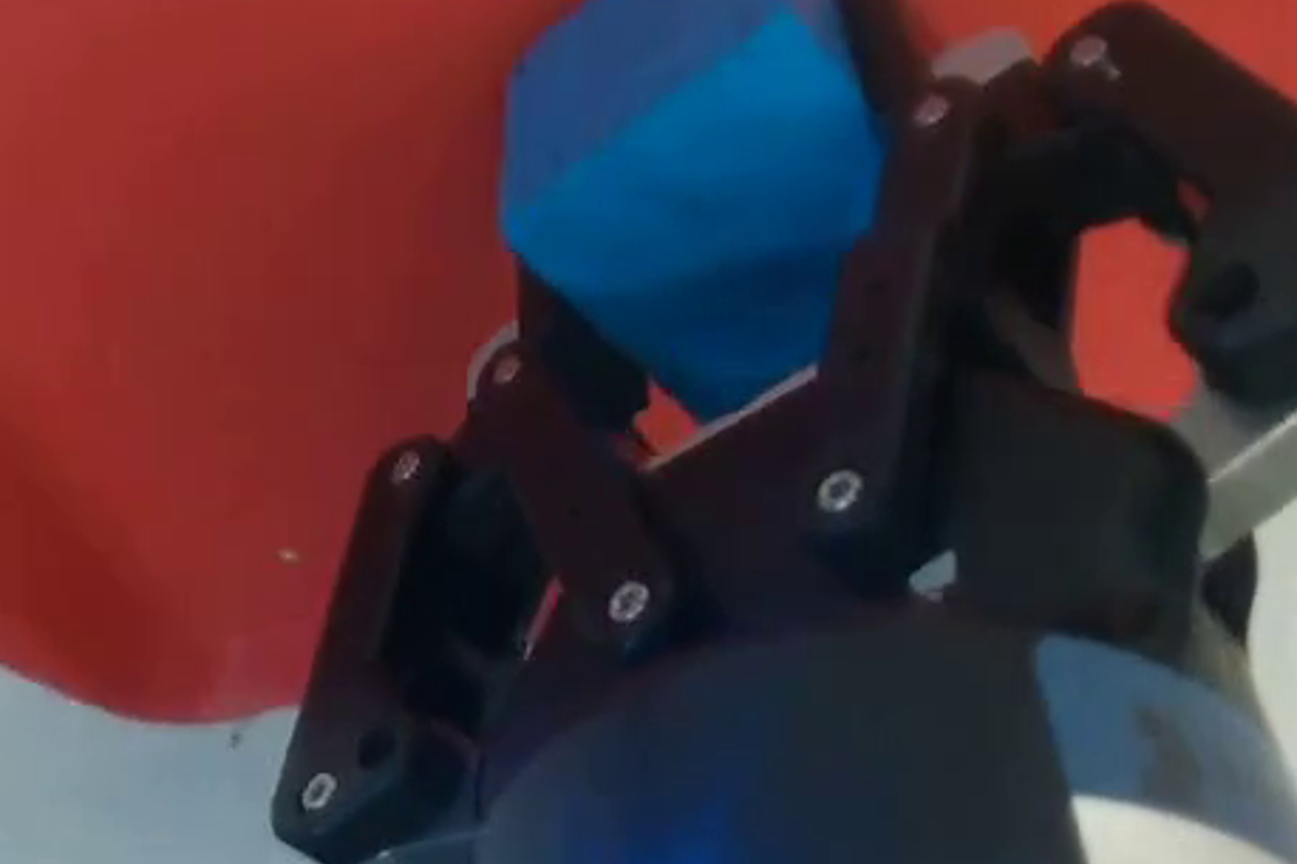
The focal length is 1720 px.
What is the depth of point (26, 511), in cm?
35.0
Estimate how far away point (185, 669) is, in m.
0.387
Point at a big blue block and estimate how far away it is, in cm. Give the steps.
Pixel: (695, 151)
Edges: (562, 292), (847, 59)
Size in the image = √((847 − 562)² + (292 − 59)²) = 368 px
Physical size ≈ 4.9 cm
Distance from the camera = focal length × physical size / size in the image = 1720 × 4.9 / 368 = 22.9 cm
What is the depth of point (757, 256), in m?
0.234
